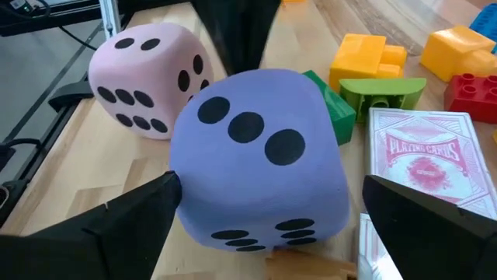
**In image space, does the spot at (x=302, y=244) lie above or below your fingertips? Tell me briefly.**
The spot at (x=302, y=244) appears below the fingertips in the photo.

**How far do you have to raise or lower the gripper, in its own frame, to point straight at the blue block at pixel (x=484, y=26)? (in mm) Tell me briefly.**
Go 76 mm up.

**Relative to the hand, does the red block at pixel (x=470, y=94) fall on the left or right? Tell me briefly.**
Hmm, right.

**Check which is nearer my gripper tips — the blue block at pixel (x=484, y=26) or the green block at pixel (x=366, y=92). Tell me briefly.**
The green block is the nearer one.

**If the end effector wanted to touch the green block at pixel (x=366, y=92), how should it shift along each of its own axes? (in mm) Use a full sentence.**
Move the gripper 81 mm right, 22 mm up and 100 mm forward.

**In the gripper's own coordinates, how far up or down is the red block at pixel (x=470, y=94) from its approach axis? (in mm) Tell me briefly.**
You'd move 22 mm up.

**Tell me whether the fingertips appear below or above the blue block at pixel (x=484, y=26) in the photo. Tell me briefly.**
In the photo, the fingertips are below the blue block at pixel (x=484, y=26).

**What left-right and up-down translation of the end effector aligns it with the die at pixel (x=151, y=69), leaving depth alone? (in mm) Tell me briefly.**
Just 82 mm left and 40 mm up.

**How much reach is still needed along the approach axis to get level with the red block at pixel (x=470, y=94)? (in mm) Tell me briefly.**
About 95 mm, forward only.

